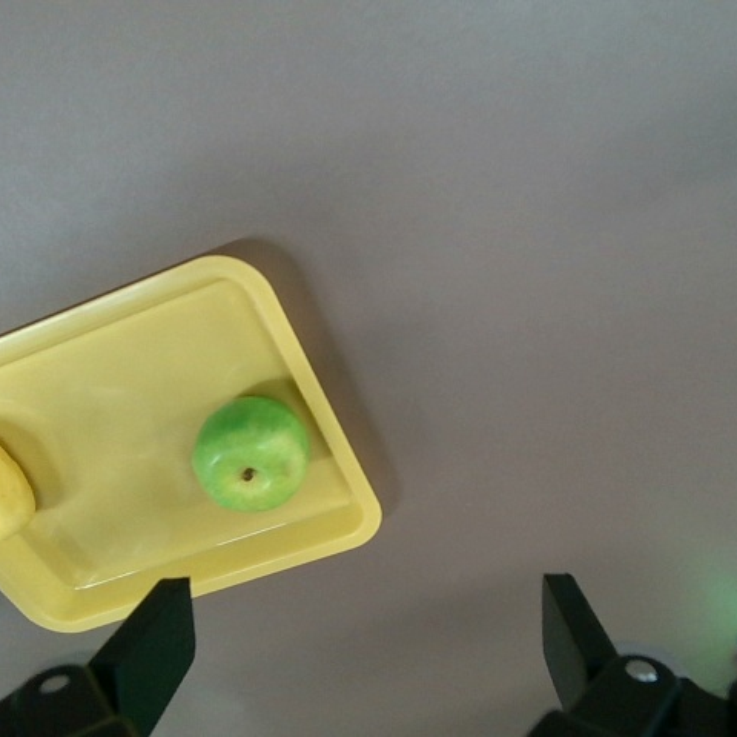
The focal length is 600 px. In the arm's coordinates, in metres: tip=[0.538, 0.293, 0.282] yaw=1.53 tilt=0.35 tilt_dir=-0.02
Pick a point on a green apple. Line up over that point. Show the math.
Green apple: at (252, 444)
Going straight down, the gripper lands at: (384, 275)
Error right in the image ~ -0.089 m
Error up in the image ~ -0.094 m
Image right, in the arm's axes = (cos(yaw), sin(yaw)) = (cos(1.53), sin(1.53)) = (0.041, 0.999)
Image up, in the arm's axes = (-sin(yaw), cos(yaw)) = (-0.999, 0.041)
Move = error right * image right + error up * image up = -0.089 * (0.041, 0.999) + (-0.094) * (-0.999, 0.041) = (0.090, -0.093) m
Target = tip + move = (0.538, 0.293) + (0.090, -0.093) = (0.628, 0.200) m
Distance to move = sqrt(0.090**2 + (-0.093)**2) = 0.129 m
Lined up before moving (within 0.02 m)? 0.129 >= 0.02, so no
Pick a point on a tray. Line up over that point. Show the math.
Tray: at (99, 395)
Going straight down, the gripper lands at: (384, 275)
Error right in the image ~ -0.217 m
Error up in the image ~ -0.088 m
Image right, in the arm's axes = (cos(yaw), sin(yaw)) = (cos(1.53), sin(1.53)) = (0.041, 0.999)
Image up, in the arm's axes = (-sin(yaw), cos(yaw)) = (-0.999, 0.041)
Move = error right * image right + error up * image up = -0.217 * (0.041, 0.999) + (-0.088) * (-0.999, 0.041) = (0.079, -0.220) m
Target = tip + move = (0.538, 0.293) + (0.079, -0.220) = (0.617, 0.073) m
Distance to move = sqrt(0.079**2 + (-0.220)**2) = 0.234 m
Lined up before moving (within 0.02 m)? 0.234 >= 0.02, so no
